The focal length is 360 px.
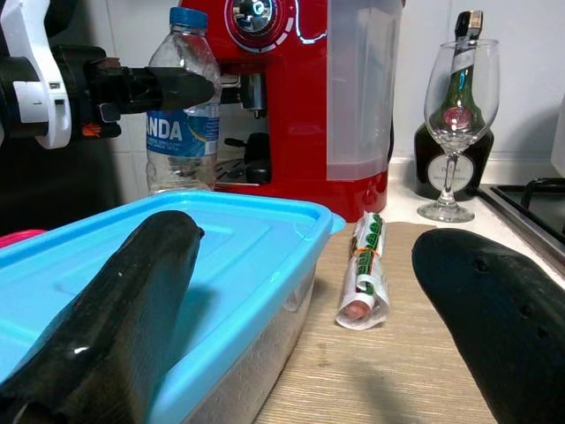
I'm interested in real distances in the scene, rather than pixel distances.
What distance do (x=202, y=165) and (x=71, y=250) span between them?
0.160 m

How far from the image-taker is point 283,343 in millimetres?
175

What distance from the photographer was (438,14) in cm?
51.4

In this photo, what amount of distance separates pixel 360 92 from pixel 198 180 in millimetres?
195

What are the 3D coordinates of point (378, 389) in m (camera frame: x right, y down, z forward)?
(0.048, 0.090, 0.177)

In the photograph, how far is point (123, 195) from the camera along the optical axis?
0.673 m

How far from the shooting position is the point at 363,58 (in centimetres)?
37.1

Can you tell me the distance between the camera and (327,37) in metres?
0.359

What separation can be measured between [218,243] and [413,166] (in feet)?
1.523

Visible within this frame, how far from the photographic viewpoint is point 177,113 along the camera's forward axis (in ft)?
0.935

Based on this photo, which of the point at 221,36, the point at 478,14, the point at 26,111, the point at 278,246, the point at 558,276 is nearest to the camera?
the point at 278,246

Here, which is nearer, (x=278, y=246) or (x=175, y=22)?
(x=278, y=246)

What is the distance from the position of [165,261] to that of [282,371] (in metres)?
0.138

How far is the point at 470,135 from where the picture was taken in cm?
40.3

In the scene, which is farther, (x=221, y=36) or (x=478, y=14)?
(x=478, y=14)

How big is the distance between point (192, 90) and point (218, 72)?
0.070 m

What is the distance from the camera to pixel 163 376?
8.2 centimetres

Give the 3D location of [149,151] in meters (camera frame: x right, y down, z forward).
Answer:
(-0.108, -0.046, 0.296)

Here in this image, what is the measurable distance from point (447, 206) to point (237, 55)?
0.987 feet

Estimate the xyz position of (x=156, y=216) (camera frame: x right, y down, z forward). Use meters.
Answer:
(-0.031, 0.002, 0.089)

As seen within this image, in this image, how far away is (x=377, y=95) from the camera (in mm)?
393

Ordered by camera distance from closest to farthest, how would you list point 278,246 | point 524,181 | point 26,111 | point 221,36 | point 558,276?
point 278,246
point 26,111
point 558,276
point 221,36
point 524,181
